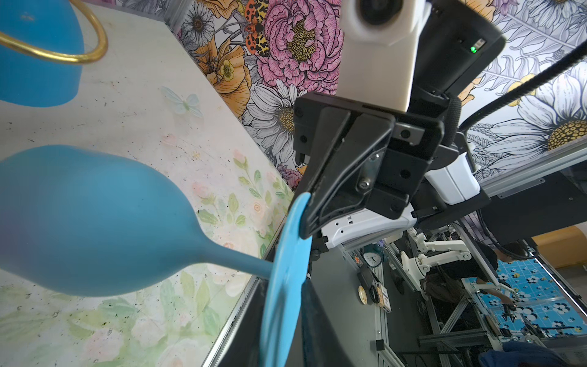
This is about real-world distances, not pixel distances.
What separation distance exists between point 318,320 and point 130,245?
9.9 centimetres

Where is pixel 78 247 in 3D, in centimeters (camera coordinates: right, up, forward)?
(-10.0, -3.2, 9.9)

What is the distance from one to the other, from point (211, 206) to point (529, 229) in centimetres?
95.4

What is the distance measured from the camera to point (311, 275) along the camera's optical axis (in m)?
0.609

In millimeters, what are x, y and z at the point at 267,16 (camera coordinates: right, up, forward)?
(-58, 465, 643)

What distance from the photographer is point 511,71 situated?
1.676ft

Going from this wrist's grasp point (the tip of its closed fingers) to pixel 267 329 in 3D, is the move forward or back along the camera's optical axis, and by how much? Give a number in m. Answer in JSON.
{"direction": "back", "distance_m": 0.028}

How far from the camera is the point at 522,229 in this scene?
658 mm

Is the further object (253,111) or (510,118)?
(253,111)

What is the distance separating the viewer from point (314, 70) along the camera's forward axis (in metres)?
0.658

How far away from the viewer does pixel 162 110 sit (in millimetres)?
501

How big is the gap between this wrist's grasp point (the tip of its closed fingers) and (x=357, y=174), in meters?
0.086

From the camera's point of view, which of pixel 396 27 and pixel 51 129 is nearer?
pixel 396 27

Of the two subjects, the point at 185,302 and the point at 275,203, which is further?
the point at 275,203

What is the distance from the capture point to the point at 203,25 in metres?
0.717

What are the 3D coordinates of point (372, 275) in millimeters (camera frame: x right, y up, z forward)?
(361, -387, 866)

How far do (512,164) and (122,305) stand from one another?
0.940 m

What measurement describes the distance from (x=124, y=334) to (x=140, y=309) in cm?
2.9

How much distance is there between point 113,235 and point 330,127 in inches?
5.16

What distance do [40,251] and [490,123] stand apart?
2.742ft

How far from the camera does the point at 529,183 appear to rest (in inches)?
23.74

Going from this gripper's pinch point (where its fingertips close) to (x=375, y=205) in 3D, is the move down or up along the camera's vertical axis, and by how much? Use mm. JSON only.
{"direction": "up", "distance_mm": 30}

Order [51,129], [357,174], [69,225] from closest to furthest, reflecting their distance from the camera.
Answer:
[69,225]
[357,174]
[51,129]

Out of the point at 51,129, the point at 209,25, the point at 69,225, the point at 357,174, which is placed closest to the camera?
the point at 69,225

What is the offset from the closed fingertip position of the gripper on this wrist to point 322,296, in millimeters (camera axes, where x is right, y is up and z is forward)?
(105, -274, 507)

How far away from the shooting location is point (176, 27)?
740mm

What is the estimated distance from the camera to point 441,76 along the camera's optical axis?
0.565 ft
